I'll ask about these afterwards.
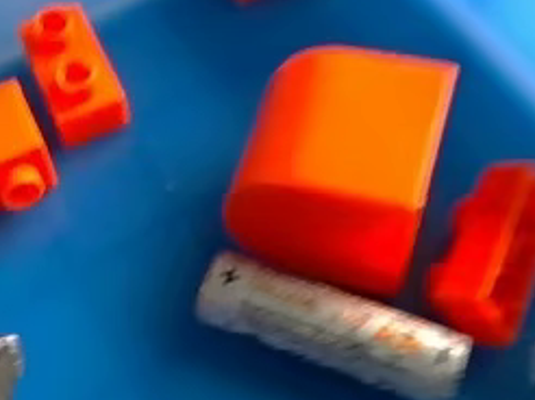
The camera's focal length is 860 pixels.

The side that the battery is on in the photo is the right.
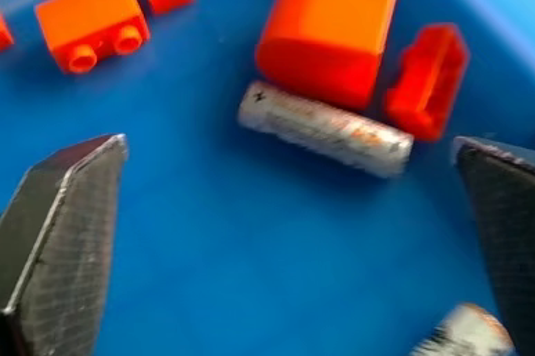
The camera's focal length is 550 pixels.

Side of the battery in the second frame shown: right.
